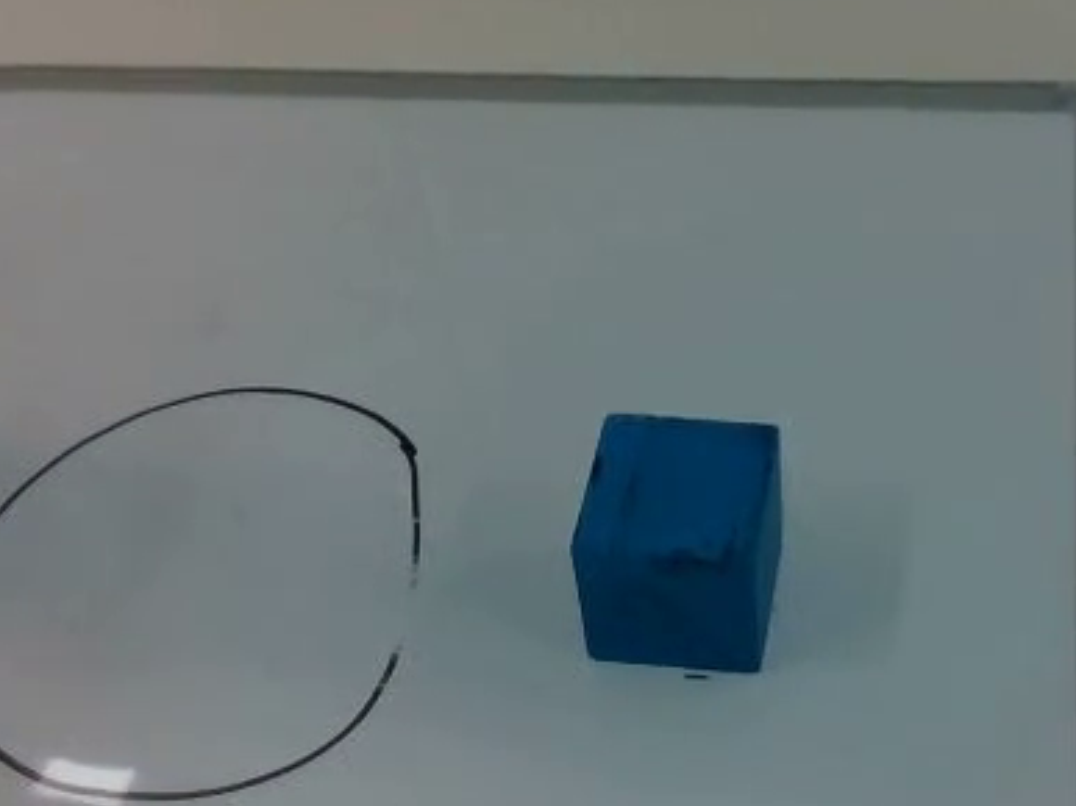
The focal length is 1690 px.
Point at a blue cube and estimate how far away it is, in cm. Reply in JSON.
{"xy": [677, 551], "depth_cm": 42.7}
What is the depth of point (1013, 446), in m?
0.512
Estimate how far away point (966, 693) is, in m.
0.454
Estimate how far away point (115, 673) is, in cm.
47.9
